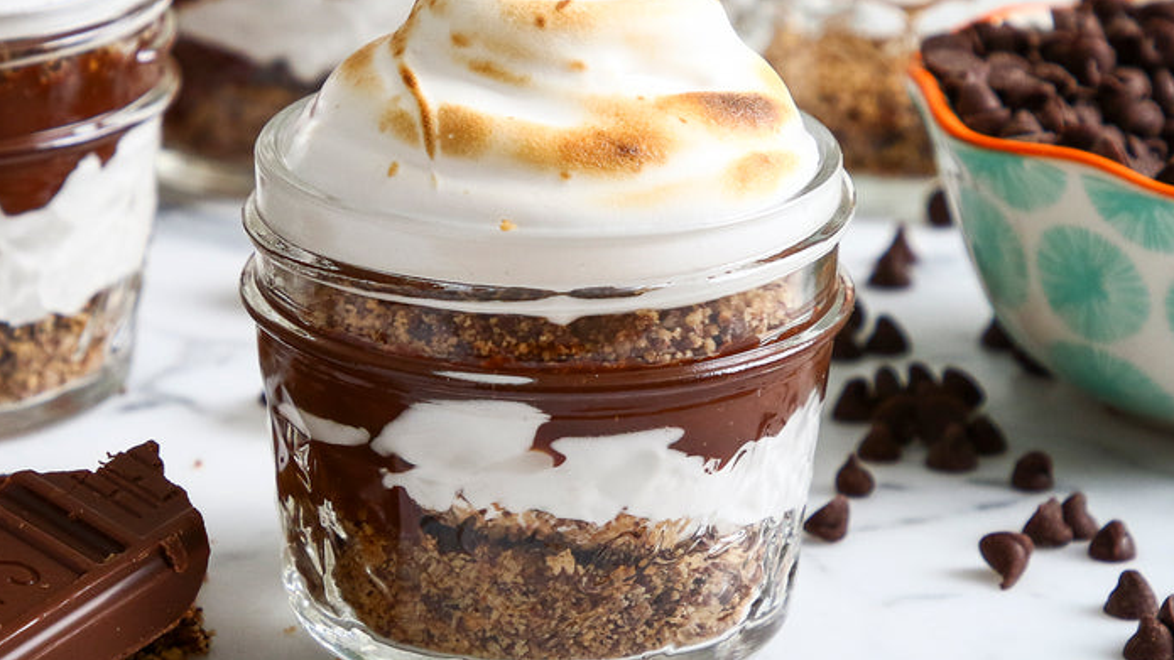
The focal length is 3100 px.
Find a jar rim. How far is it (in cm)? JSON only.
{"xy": [544, 247], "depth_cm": 35.7}
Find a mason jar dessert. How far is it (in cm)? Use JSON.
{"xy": [548, 328], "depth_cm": 36.2}
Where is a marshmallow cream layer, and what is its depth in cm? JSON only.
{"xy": [549, 127], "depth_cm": 36.4}
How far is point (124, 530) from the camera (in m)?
0.38
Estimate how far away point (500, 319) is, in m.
0.36
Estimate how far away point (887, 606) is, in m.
0.41
